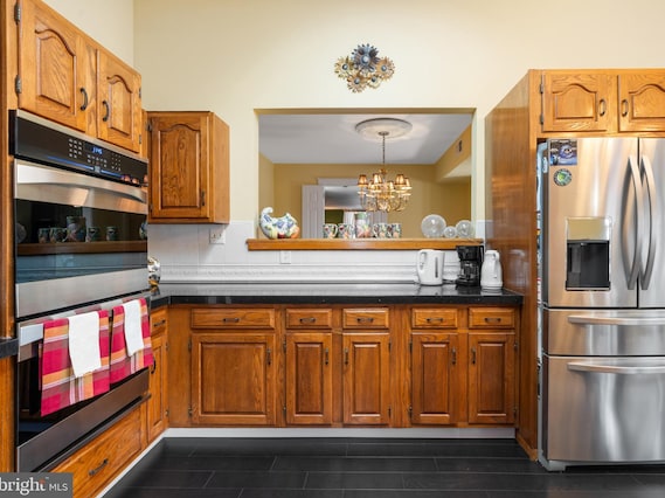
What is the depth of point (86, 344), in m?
1.67
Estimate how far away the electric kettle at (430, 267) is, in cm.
306.8
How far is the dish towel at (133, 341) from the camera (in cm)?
195.8
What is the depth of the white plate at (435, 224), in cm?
356.1
